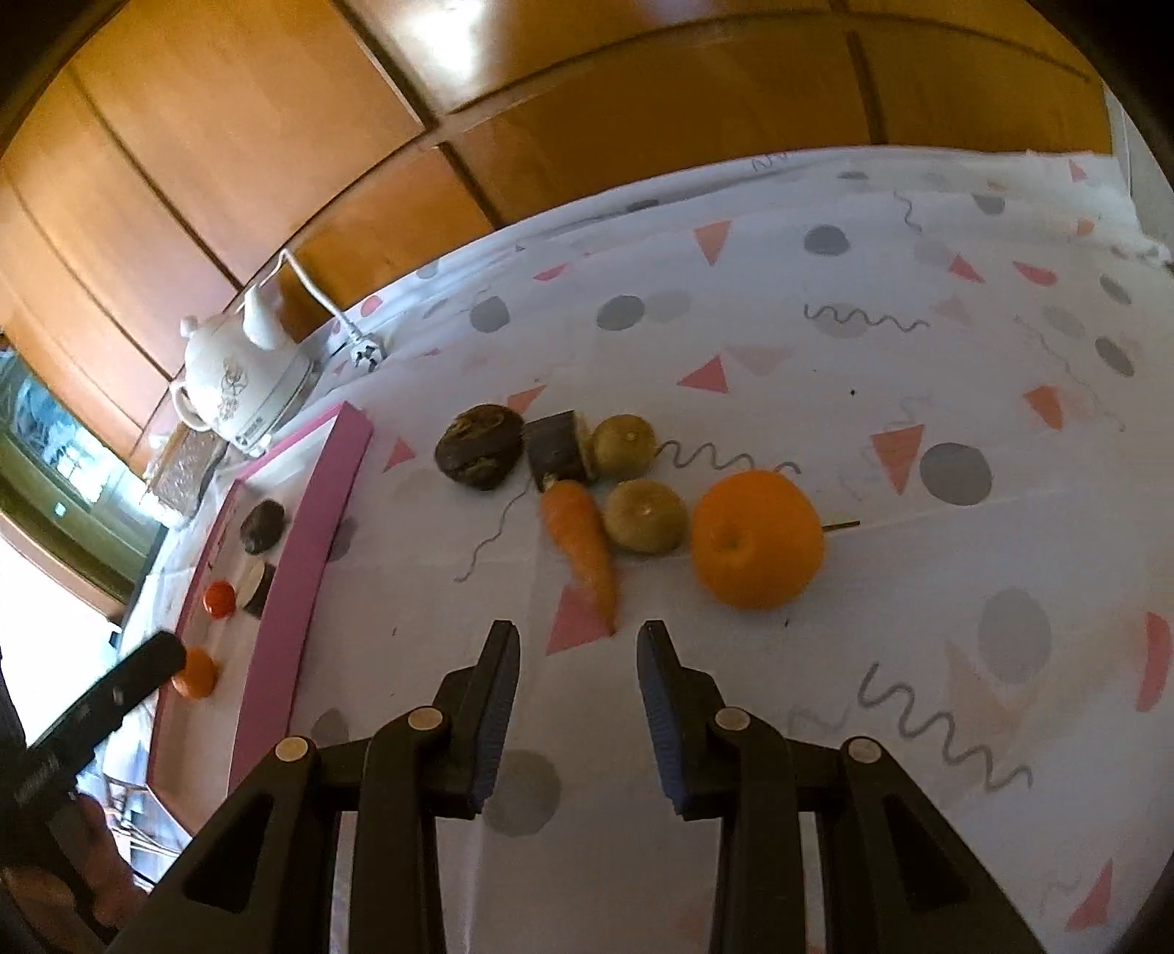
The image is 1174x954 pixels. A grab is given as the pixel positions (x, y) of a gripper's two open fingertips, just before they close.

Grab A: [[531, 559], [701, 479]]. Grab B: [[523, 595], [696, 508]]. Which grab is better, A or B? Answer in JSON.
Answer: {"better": "A", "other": "blocked"}

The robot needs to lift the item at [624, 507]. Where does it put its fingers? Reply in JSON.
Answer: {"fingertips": [[527, 513], [680, 435]]}

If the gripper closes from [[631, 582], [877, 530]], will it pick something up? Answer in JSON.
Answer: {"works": true}

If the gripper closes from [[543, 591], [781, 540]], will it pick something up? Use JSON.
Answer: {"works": false, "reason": "finger_hits_object"}

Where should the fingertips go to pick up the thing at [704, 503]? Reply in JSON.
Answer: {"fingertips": [[662, 571], [850, 544]]}

